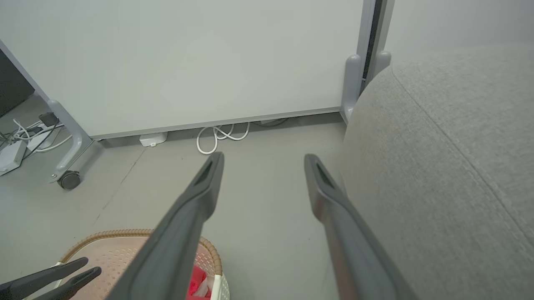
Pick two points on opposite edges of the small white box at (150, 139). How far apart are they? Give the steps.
Physical size ≈ 9.5 cm
Edge pixels: (140, 141), (166, 138)
Size in pixels = sqrt((166 - 140)^2 + (141 - 138)^2) = 26 px
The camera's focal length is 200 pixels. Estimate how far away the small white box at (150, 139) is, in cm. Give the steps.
Distance = focal length * physical size / size in pixels = 200 * 9.5 / 26 = 73.1 cm
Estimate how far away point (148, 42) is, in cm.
52.6
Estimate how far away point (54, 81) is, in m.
0.60
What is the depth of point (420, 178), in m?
0.18
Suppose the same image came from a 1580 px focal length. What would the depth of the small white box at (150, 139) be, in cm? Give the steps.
Distance = focal length * physical size / size in pixels = 1580 * 9.5 / 26 = 577.3 cm
